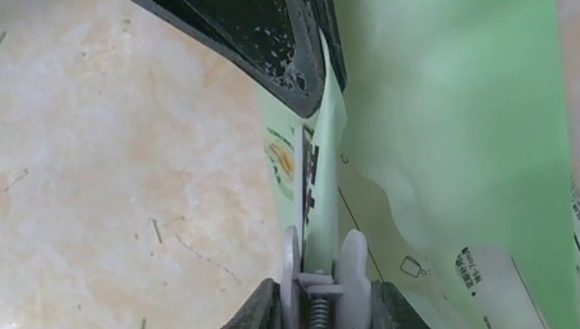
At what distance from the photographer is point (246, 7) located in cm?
15.6

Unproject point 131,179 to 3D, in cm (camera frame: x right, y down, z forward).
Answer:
(-9.5, 1.0, 34.7)

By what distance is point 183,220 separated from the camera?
0.342m

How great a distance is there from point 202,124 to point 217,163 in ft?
0.079

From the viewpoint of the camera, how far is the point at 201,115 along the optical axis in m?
0.340

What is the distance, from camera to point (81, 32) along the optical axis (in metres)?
0.353

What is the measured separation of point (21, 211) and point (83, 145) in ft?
0.192

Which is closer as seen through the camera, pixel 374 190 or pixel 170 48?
pixel 374 190

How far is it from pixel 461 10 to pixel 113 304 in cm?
27.6

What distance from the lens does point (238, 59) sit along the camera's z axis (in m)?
0.162

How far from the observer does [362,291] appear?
0.143 m

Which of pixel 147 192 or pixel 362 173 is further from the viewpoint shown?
pixel 147 192

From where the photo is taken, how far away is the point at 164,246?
1.127 feet

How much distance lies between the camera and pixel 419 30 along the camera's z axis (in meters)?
0.177

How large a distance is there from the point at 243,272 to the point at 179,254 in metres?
0.041

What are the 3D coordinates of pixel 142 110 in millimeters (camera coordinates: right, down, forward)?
(-87, -31, 346)

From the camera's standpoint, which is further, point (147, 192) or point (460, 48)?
point (147, 192)

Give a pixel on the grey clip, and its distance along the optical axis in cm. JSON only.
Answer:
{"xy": [323, 328], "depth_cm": 14.0}
